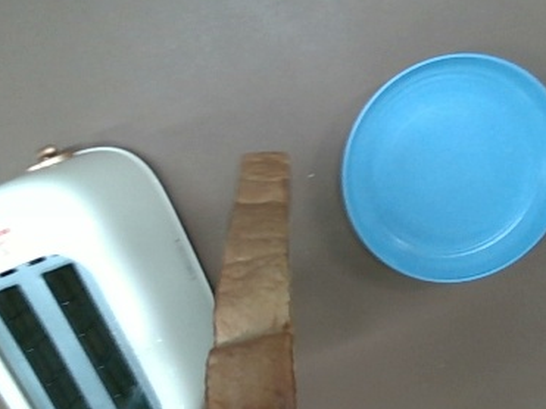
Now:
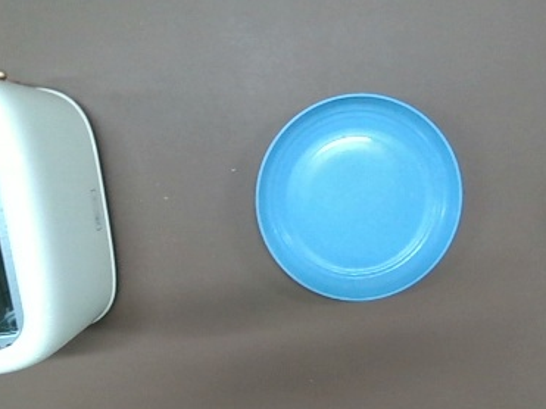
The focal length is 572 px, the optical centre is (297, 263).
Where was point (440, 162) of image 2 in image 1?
[534, 105]
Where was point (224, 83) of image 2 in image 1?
[277, 85]
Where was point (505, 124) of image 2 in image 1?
out of view
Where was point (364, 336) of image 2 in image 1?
[487, 307]
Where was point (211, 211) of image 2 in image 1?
[298, 223]
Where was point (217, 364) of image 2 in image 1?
[342, 372]
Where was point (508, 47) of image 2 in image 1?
out of view
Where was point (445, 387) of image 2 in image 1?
out of view
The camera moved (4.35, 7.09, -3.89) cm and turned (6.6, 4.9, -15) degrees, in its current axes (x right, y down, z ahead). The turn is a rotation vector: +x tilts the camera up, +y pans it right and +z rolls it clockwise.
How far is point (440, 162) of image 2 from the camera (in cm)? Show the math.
Match in image 1: (534, 105)
Lens distortion: small
With the camera's turn undone = (534, 105) rotated by (-6.6, -4.9, 15) degrees = (498, 234)
Disparity in y = 234 - 162 = 72 px
Pixels from centre = 234 - 263 = -29 px
Depth = (focal length × move down - pixels from centre × move ahead) / disparity = (572 × 7.09 - (-29) × (-3.89)) / 72 = (4055.48 - 112.81) / 72 = 3942.67 / 72 = 54.8 cm
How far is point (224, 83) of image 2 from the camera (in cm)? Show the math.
Match in image 1: (277, 85)
Lens distortion: small
With the camera's turn undone = (277, 85) rotated by (-6.6, -4.9, 15) degrees = (267, 149)
Disparity in y = 149 - 83 = 66 px
Pixels from centre = 149 - 263 = -114 px
Depth = (focal length × move down - pixels from centre × move ahead) / disparity = (572 × 7.09 - (-114) × (-3.89)) / 66 = (4055.48 - 443.46) / 66 = 3612.02 / 66 = 54.7 cm
